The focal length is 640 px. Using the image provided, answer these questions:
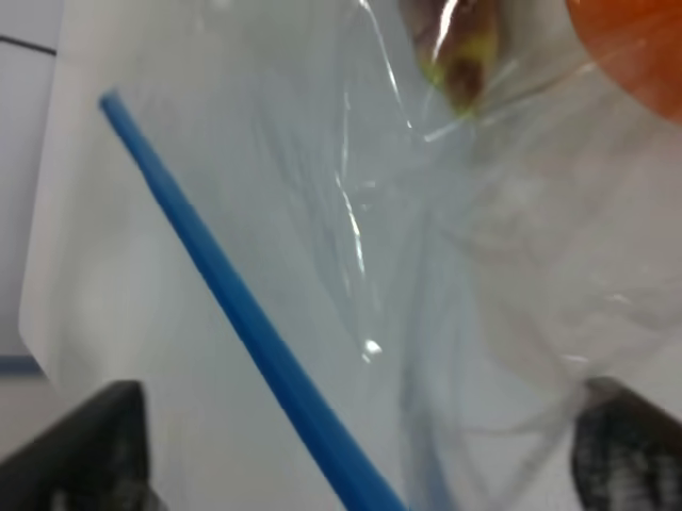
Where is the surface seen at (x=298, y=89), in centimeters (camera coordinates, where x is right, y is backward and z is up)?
(-2.2, -35.0, 9.2)

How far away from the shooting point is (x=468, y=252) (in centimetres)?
25.1

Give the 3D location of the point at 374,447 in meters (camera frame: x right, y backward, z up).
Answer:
(0.016, -0.286, -0.084)

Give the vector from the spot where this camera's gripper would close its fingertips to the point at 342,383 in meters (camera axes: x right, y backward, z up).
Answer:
(-0.003, -0.184, -0.028)

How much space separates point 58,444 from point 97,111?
1.861 ft

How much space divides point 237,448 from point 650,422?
30.6 centimetres

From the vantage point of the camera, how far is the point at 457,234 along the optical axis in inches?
10.07

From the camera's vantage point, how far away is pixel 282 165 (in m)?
0.36

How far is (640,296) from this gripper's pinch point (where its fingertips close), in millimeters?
119

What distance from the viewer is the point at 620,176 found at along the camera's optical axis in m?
0.20

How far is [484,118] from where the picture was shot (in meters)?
0.25

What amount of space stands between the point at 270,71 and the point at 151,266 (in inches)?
7.34

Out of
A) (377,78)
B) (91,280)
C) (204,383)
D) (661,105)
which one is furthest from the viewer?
(91,280)

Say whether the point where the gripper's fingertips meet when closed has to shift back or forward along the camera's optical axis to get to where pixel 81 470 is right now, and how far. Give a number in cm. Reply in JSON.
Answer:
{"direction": "back", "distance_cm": 2.8}

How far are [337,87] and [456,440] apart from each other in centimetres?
17.9

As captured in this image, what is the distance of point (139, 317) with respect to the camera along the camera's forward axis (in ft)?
1.62

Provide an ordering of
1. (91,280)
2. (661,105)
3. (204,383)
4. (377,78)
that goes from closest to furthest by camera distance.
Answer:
1. (661,105)
2. (377,78)
3. (204,383)
4. (91,280)

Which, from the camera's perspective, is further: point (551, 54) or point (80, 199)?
point (80, 199)

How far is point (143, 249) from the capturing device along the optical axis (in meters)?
0.50

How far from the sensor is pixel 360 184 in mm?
304

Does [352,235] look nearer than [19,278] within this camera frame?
Yes

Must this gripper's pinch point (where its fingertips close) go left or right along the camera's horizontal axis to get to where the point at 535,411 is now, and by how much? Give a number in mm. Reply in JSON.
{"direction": "right", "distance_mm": 64}

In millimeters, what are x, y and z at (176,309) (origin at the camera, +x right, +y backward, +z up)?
(-112, -446, -34)

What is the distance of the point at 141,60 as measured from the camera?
0.53 metres

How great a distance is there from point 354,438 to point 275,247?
116mm

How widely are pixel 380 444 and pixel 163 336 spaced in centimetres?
22.8

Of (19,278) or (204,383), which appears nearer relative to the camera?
(204,383)
